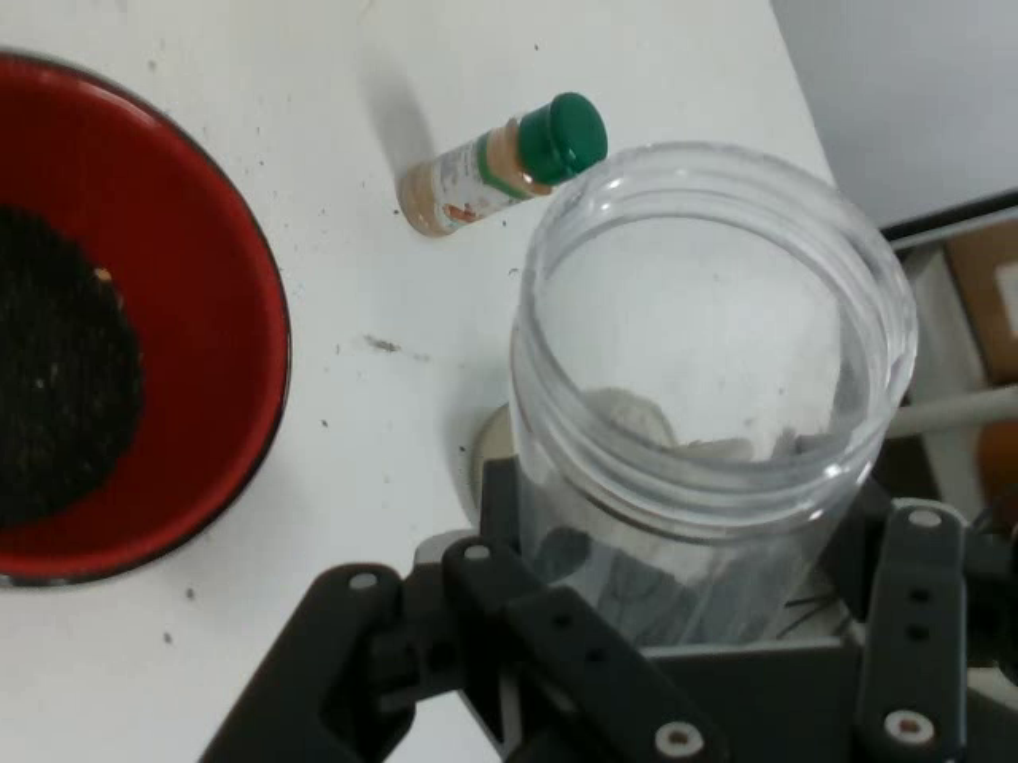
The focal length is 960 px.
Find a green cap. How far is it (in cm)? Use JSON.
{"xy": [563, 139], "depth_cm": 40.0}
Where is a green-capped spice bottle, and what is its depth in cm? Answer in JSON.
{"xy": [514, 166], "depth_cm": 41.7}
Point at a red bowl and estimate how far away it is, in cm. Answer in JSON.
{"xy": [93, 159], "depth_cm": 30.9}
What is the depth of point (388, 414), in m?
0.434
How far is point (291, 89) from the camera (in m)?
0.426
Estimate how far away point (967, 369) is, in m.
1.323
